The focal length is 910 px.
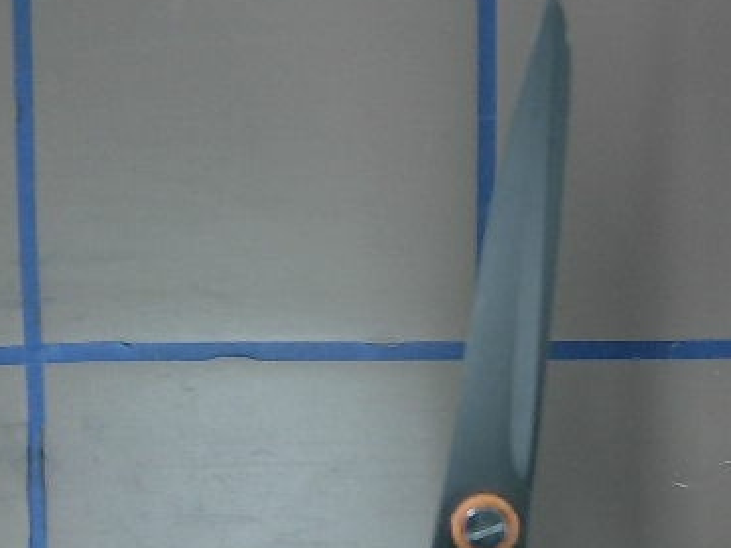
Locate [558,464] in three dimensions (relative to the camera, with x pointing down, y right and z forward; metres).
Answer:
(0.102, 0.103, 0.480)

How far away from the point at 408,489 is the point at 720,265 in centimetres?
20.3

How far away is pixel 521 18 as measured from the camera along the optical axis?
474 mm

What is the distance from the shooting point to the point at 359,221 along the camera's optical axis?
48.2cm

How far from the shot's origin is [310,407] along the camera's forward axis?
48.7cm

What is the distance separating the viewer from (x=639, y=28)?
470 millimetres

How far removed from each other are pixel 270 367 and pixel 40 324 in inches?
4.95

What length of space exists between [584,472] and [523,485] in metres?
0.361

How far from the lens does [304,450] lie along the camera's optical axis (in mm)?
488

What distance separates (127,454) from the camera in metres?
0.494

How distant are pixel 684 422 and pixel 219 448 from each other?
0.249m

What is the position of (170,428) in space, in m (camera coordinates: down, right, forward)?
(0.084, -0.105, 0.492)

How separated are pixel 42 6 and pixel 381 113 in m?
0.185

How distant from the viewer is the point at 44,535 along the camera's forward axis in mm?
498

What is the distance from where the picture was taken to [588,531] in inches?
18.93

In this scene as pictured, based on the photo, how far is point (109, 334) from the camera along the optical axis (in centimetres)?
49.2

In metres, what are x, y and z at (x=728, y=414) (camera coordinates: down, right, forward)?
(0.075, 0.192, 0.474)

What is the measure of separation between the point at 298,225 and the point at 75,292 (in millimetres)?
125
